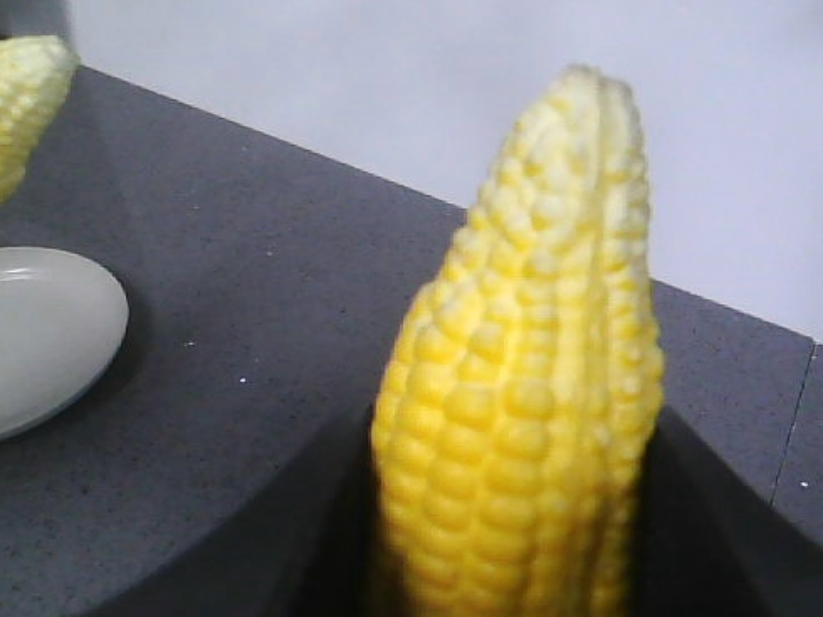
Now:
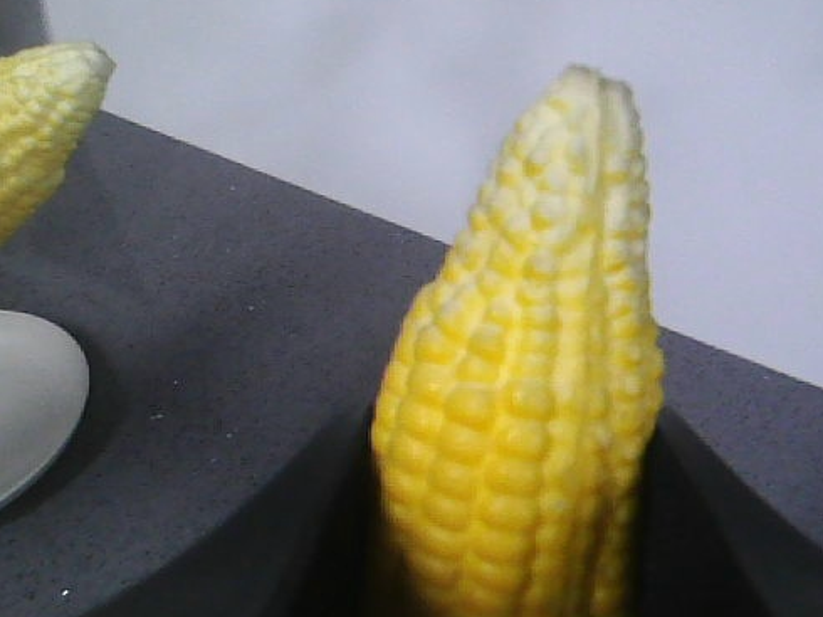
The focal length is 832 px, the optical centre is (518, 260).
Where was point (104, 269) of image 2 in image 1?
[129, 217]
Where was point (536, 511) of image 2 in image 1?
moved
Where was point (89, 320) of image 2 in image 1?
[119, 260]
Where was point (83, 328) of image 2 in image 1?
[117, 266]
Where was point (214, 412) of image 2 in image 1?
[241, 340]
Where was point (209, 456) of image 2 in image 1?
[239, 376]
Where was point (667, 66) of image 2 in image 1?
[655, 34]
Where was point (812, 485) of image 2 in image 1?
[775, 405]
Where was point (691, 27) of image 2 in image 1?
out of view
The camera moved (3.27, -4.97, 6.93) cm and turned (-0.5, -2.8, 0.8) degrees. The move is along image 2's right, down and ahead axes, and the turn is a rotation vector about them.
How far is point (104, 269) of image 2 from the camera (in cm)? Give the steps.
Same point in image 1: (129, 217)
Lens distortion: small
With the camera's turn undone = (129, 217) rotated by (0.5, 2.8, -0.8) degrees = (177, 216)
Disparity in x = 177 - 104 = 73 px
Pixels from centre = 177 - 518 = -341 px
Depth = (focal length * move right - pixels from centre * move ahead) / disparity = (832 * 3.27 - (-341) * 6.93) / 73 = (2720.64 - (-2363.13)) / 73 = 5083.77 / 73 = 69.6 cm
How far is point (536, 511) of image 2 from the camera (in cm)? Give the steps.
Same point in image 1: it moved, so can't triangulate
Depth by eye: about 9.0 cm
